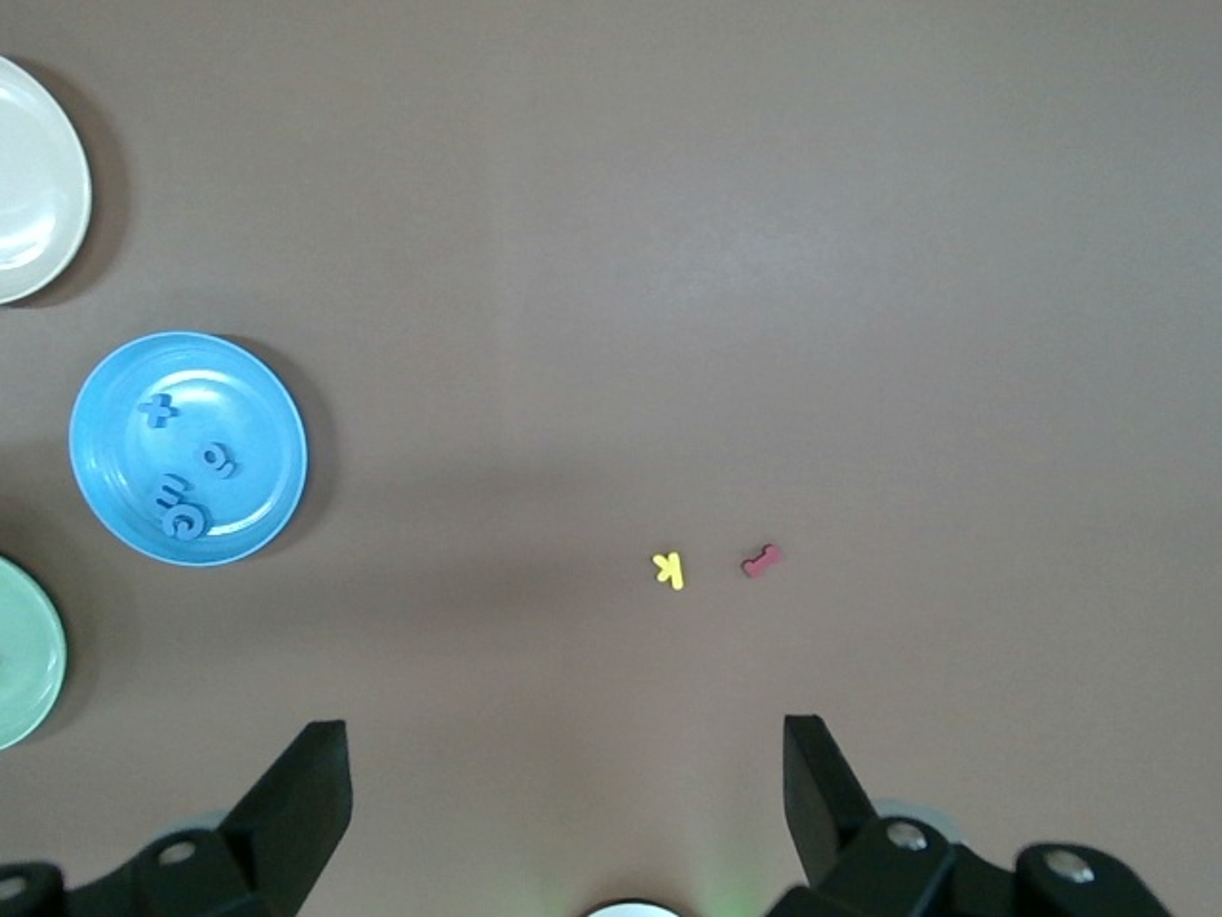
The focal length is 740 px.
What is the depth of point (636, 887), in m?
0.708
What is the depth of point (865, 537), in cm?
65.2
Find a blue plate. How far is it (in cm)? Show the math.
Location: (249, 411)
Edges: (102, 362), (276, 536)
Span in the image = √((276 - 102)² + (536 - 362)²) = 246 px
Actual span ≈ 20.0 cm
Distance from the camera = focal length · actual span / span in the image = 740 · 20.0 / 246 = 60.2 cm
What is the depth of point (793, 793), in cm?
13.7
